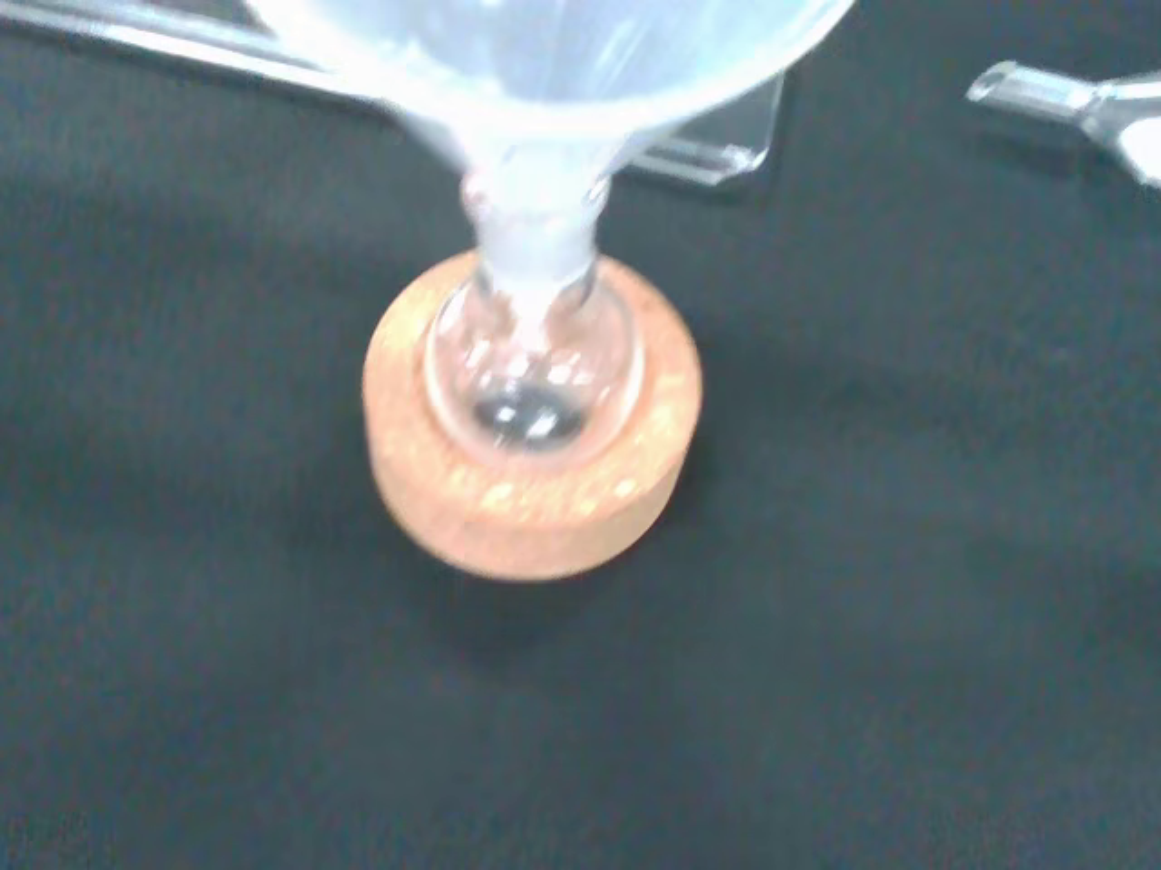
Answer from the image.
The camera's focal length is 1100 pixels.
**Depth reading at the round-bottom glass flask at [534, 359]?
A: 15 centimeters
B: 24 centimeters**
B

